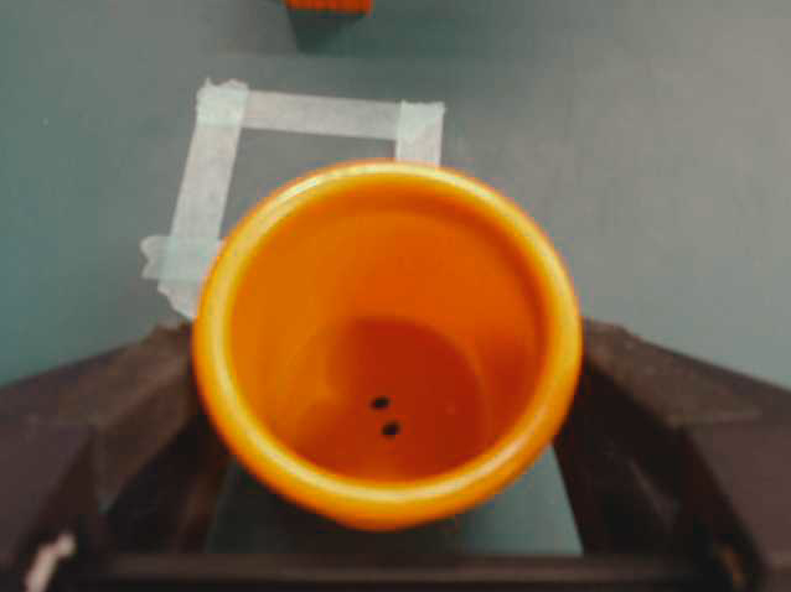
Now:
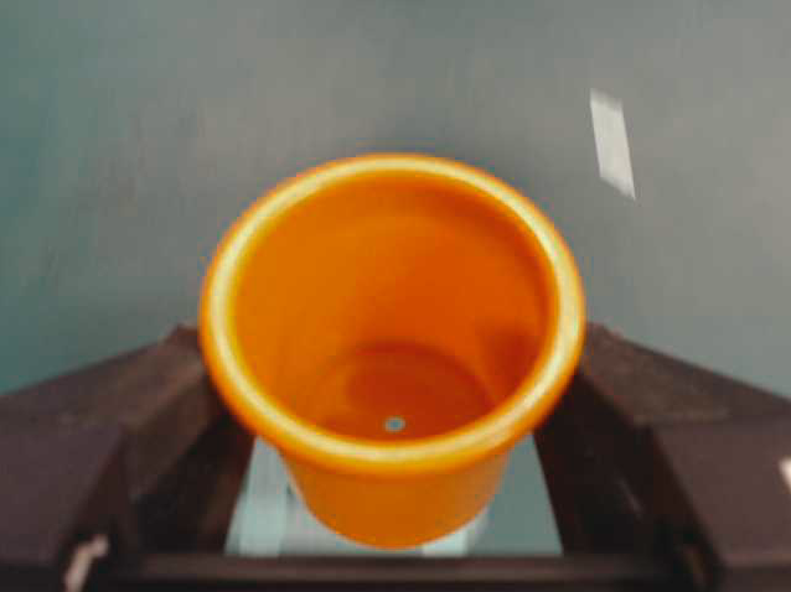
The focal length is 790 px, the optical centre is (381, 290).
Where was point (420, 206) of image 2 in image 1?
moved
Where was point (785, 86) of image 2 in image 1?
out of view
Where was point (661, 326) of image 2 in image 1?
[666, 64]
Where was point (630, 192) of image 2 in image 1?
out of view
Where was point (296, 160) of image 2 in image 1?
out of view
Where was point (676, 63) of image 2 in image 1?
out of view
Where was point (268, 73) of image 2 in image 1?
out of view
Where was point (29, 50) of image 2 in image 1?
out of view
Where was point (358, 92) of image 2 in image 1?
out of view
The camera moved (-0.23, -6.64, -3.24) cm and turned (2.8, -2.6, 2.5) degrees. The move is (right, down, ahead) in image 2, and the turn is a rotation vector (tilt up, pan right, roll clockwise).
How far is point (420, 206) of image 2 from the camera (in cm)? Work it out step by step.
In image 1: it moved, so can't triangulate
Depth ≈ 12.7 cm
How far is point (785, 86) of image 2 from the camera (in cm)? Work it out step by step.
In image 1: out of view, so can't triangulate
Depth ≈ 29.3 cm
